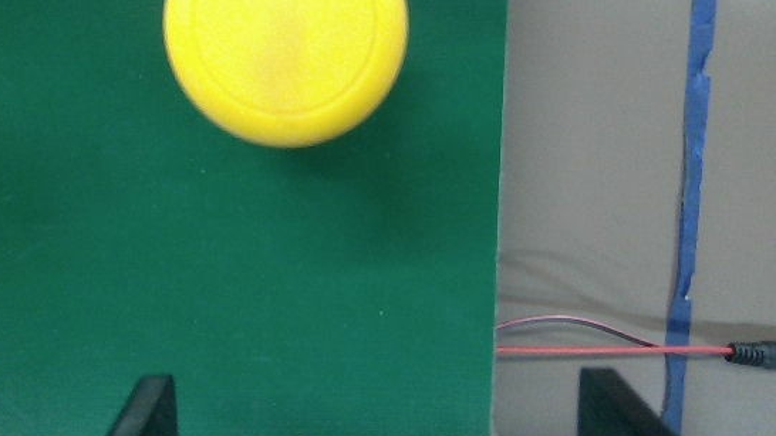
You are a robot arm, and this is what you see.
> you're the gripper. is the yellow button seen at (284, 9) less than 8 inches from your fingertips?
yes
